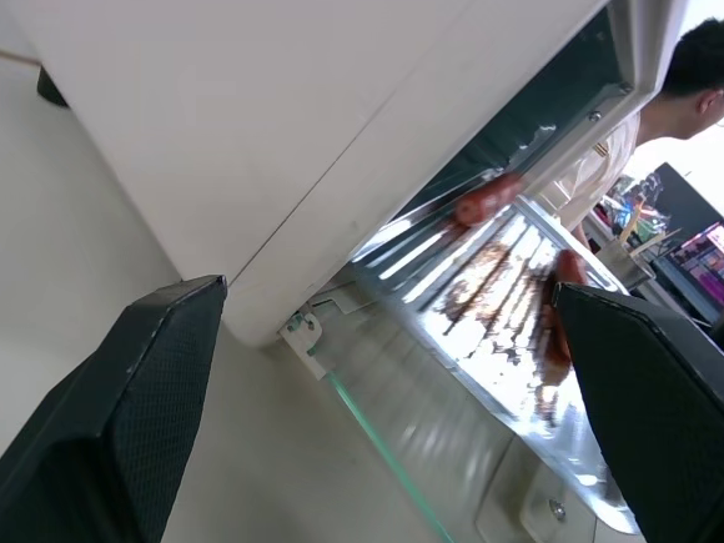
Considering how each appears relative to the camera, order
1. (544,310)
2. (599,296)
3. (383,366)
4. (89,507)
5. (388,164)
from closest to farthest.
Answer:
1. (89,507)
2. (599,296)
3. (388,164)
4. (383,366)
5. (544,310)

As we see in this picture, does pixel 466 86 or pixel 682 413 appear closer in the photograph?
pixel 682 413

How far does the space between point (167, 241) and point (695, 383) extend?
167 mm

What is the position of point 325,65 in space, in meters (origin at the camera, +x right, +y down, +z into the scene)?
(-0.010, -0.057, 0.134)

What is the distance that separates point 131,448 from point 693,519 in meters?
0.074

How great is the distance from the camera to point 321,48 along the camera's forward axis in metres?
0.133

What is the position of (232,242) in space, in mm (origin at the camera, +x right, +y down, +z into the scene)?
(-44, -10, 168)

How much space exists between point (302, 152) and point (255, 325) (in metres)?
0.067

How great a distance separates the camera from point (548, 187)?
18.15 inches

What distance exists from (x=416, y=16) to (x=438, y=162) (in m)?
0.036

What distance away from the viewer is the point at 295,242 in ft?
0.512

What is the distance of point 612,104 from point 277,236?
1.098 ft

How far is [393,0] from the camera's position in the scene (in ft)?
0.397

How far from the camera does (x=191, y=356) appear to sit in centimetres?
8.5

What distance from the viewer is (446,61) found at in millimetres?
120

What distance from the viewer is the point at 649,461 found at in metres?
0.073

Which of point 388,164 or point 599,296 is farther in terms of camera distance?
point 388,164

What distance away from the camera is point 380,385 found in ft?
0.796

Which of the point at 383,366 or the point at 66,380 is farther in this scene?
the point at 383,366

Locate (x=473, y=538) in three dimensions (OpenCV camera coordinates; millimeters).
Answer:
(50, 120, 221)

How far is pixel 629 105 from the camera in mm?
374

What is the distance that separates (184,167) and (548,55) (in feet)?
0.393

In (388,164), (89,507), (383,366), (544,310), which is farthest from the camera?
(544,310)
